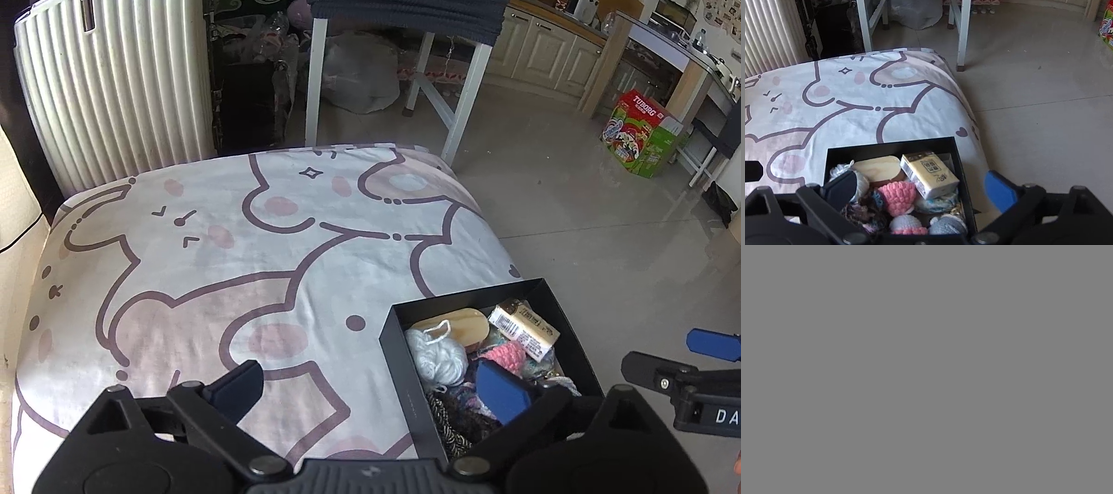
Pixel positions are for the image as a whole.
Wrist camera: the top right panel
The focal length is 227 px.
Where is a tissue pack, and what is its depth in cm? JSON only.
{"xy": [930, 174], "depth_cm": 30.6}
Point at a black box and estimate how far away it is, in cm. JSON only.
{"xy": [963, 185], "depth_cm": 30.4}
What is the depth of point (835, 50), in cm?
86.6
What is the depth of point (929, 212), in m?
0.310
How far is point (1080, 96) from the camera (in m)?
0.763
